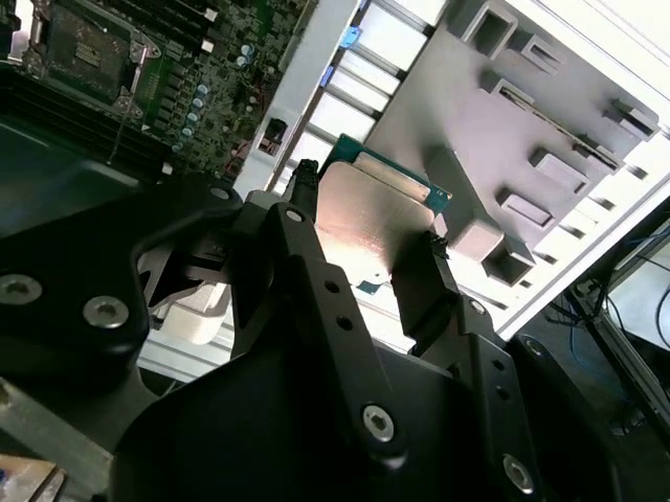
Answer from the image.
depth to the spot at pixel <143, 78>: 13 inches
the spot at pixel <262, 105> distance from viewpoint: 14 inches
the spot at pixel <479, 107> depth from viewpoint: 14 inches
